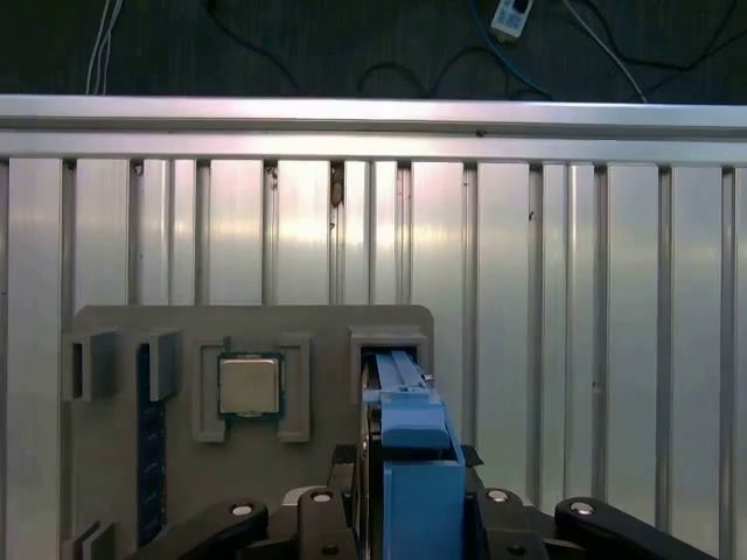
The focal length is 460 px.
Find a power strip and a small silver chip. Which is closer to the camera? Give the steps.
Power strip: pixel (507, 26), depth: about 111.1 cm
Small silver chip: pixel (250, 378), depth: about 25.4 cm
Compare the depths: 25.4 < 111.1
Answer: small silver chip
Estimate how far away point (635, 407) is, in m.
0.279
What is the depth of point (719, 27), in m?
1.141
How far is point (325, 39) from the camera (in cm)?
112.0
